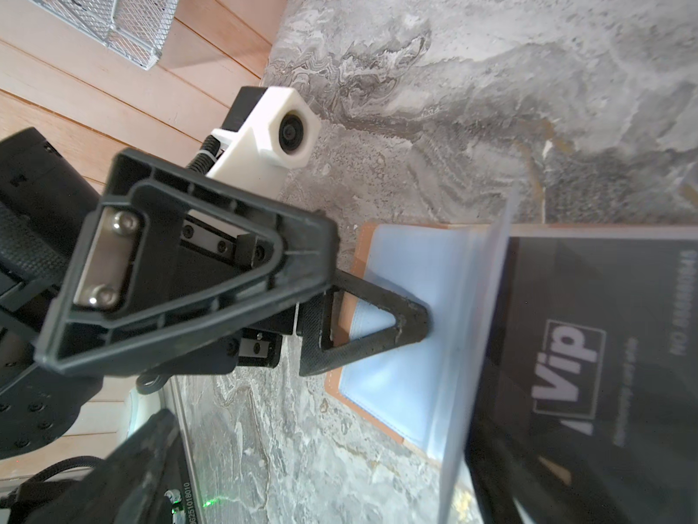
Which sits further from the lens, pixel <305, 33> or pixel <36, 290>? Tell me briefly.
That's pixel <305, 33>.
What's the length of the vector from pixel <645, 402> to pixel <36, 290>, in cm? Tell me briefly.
24.5 cm or so.
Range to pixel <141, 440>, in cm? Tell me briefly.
Approximately 7.0 cm.
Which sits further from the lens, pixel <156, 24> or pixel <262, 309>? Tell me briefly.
Pixel <156, 24> is more distant.
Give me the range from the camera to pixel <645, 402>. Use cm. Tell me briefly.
9.0 cm.
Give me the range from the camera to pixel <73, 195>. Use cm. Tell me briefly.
About 13.4 cm from the camera.
